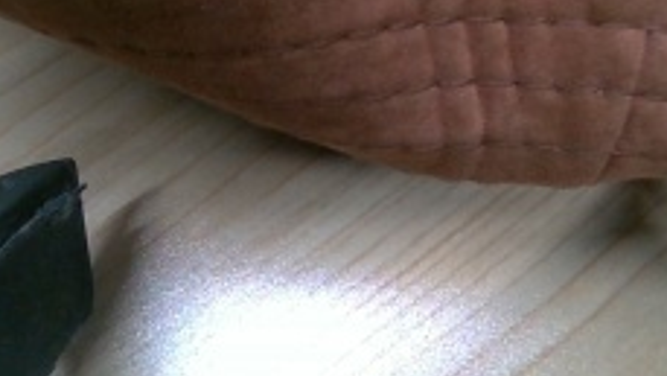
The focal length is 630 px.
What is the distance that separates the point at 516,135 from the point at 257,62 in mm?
31

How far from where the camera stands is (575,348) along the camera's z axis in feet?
0.311

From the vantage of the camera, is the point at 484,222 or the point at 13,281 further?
the point at 484,222

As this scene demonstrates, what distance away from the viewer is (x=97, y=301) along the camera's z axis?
98 mm

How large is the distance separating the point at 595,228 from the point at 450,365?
0.106ft

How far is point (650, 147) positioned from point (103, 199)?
81mm

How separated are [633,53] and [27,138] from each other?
94mm

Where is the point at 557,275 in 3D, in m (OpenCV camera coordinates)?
(0.035, 0.013, 0.099)

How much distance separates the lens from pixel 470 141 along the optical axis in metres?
0.074

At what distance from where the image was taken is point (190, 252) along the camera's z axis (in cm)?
10.1

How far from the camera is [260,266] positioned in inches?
3.92

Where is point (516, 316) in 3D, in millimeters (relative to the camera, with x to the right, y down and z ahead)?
(28, 19, 97)

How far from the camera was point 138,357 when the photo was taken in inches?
3.74

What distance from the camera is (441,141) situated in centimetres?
7.4

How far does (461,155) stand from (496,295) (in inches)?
1.23

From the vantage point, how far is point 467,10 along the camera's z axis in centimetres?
6.3

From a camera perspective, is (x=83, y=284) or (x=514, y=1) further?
(x=83, y=284)

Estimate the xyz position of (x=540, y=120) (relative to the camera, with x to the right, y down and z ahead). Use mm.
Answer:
(23, -8, 71)

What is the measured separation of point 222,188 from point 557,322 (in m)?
0.056

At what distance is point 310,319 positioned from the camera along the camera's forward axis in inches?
3.81

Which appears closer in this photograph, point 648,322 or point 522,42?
point 522,42
